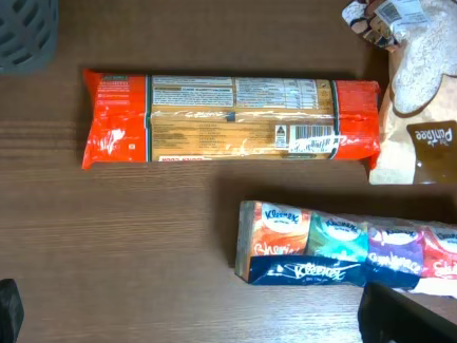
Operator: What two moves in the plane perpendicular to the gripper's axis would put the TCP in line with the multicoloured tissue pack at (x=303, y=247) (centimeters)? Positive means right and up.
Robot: +9.5, -10.8
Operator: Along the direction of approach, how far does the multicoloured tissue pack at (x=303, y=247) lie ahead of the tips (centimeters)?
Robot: 16.8
